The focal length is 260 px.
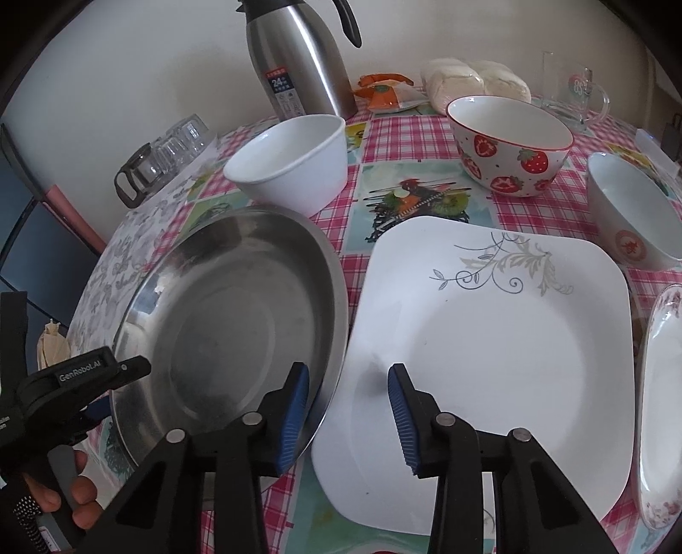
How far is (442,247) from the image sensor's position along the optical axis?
0.483 feet

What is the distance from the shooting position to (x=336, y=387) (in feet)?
0.377

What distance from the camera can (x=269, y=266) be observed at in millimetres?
203

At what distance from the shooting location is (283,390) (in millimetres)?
95

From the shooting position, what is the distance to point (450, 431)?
6.7cm

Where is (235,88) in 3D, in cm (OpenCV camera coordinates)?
(-25.0, -48.5, 41.1)

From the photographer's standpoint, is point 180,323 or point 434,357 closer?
point 434,357

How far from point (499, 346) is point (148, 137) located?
0.929 m

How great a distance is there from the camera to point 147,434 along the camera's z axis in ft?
0.492

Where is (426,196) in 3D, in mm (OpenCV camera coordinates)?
(69, -89, 204)

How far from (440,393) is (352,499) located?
69 millimetres

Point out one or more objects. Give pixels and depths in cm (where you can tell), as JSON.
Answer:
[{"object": "strawberry bowl", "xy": [512, 145], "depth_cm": 12.5}, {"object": "white square plate", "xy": [503, 341], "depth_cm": 12.6}, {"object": "steel plate", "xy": [222, 324], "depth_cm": 19.3}, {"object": "white bowl", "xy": [294, 162], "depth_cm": 16.8}, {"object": "floral round plate", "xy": [661, 405]}, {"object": "glass mug", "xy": [576, 90]}]

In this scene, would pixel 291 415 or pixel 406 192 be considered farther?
pixel 406 192

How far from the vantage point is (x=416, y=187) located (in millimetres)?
212

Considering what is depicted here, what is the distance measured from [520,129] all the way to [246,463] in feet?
1.001

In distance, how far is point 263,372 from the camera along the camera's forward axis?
16.3 centimetres

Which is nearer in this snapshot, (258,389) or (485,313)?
(485,313)

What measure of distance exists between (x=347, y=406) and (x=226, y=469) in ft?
0.230
